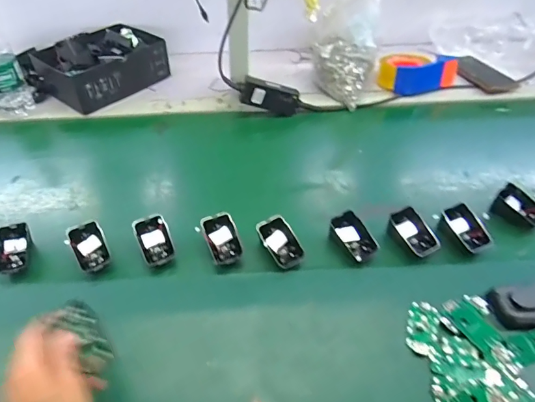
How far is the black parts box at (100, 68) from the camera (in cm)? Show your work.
Endpoints: (40, 86), (164, 39)
Physical span ≈ 30.1 cm
Span in the image = √((164 − 40)² + (86 − 39)²) = 133 px
Focal length ≈ 400 px
Distance = focal length × physical span / span in the image = 400 × 30.1 / 133 = 90.5 cm
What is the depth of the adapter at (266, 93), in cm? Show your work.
Endpoints: (241, 89), (299, 106)
Physical span ≈ 12.0 cm
Span in the image = √((299 − 241)² + (106 − 89)²) = 60 px
Distance = focal length × physical span / span in the image = 400 × 12.0 / 60 = 80.0 cm
